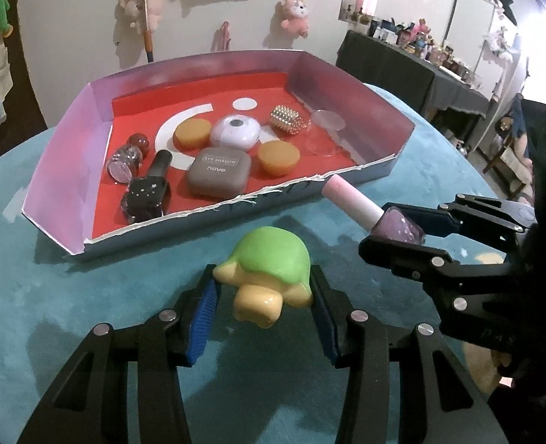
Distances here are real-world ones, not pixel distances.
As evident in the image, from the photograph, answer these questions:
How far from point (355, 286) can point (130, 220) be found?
17.1cm

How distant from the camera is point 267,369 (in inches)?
4.62

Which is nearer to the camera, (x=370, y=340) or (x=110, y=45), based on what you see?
(x=370, y=340)

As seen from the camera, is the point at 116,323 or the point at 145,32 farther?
the point at 145,32

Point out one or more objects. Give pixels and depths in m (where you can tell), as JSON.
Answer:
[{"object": "black nail polish bottle", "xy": [148, 194], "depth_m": 0.147}, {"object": "teal-covered bench", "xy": [39, 292]}, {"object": "clear disc", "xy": [326, 119]}, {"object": "shallow box", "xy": [58, 168]}, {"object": "grey eye-shadow case", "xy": [219, 171], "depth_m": 0.173}, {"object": "green turtle toy", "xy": [270, 268], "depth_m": 0.093}]

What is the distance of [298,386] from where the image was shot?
0.369 ft

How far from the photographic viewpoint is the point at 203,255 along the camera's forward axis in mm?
155

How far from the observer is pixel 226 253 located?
0.519ft

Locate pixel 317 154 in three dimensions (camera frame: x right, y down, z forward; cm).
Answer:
(4.6, -6.9, 22.9)

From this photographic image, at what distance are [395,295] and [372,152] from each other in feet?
0.541

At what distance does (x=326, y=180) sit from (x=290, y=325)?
10.3 centimetres

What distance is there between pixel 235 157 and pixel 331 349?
0.158 meters

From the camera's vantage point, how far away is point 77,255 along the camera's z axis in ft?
0.374

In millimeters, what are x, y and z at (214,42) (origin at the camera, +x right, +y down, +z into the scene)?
(-283, -899, 879)

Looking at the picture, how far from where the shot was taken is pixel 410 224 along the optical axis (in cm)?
13.2

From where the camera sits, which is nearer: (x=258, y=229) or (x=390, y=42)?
(x=258, y=229)

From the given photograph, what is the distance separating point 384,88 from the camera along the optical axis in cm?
100.5

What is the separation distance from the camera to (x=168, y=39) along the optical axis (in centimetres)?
76.2
